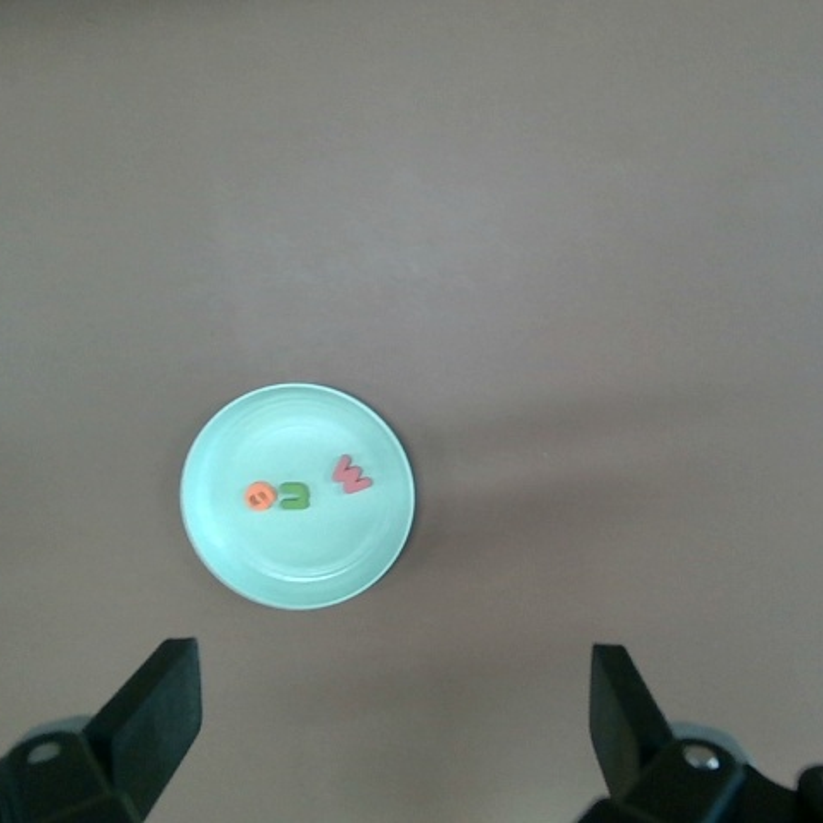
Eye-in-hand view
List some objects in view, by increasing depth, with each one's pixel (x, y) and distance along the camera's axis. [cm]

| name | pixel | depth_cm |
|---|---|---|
| orange letter | [259, 496] | 58.0 |
| turquoise plate | [295, 496] | 58.4 |
| green letter | [295, 496] | 58.4 |

